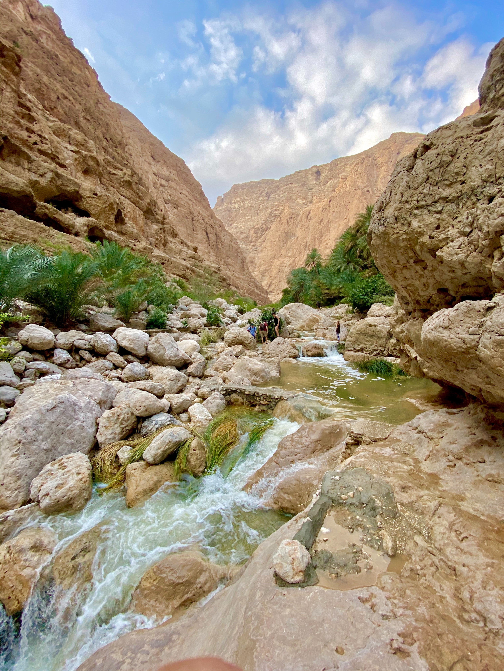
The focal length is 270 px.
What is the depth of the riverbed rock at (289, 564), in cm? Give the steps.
Edge pixels: (291, 539), (291, 583)
Physical size ≈ 25.8 cm
Size in pixels = 583 - 539 = 44 px
Depth = focal length * physical size / size in pixels = 270 * 25.8 / 44 = 158.3 cm
